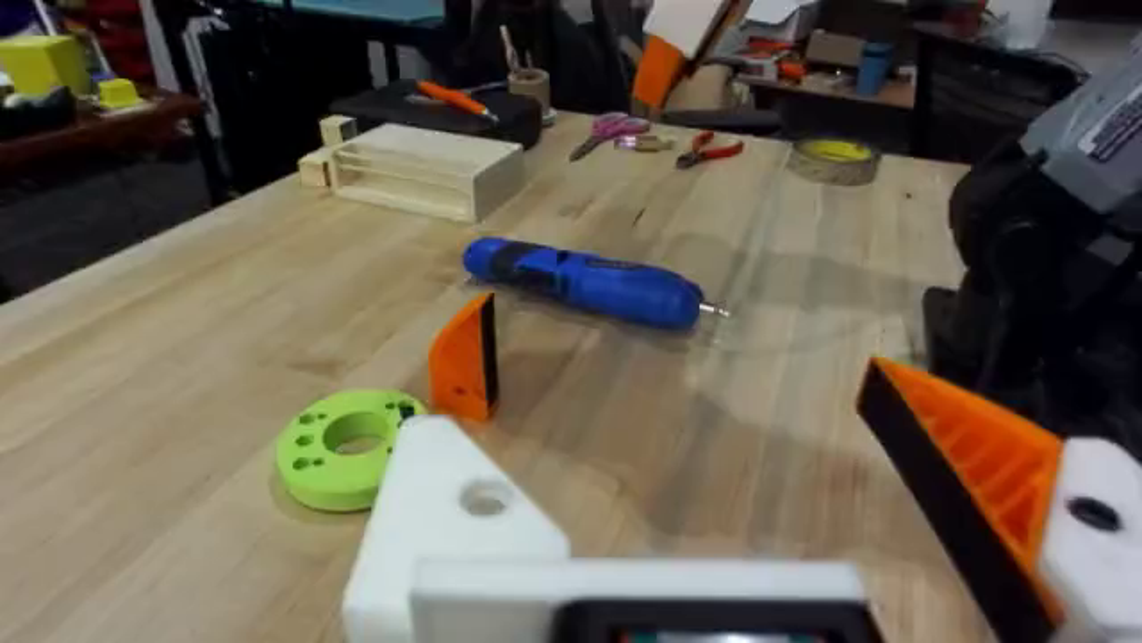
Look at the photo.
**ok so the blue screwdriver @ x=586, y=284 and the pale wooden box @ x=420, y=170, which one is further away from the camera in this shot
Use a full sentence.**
Comparing the blue screwdriver @ x=586, y=284 with the pale wooden box @ x=420, y=170, the object at greater depth is the pale wooden box.

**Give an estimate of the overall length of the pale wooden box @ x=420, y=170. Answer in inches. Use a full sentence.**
The longest visible dimension of the pale wooden box @ x=420, y=170 is 8.3 in.

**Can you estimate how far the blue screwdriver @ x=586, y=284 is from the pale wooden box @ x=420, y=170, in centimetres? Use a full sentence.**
Going straight from the pale wooden box @ x=420, y=170 to the blue screwdriver @ x=586, y=284 covers 27.6 cm.

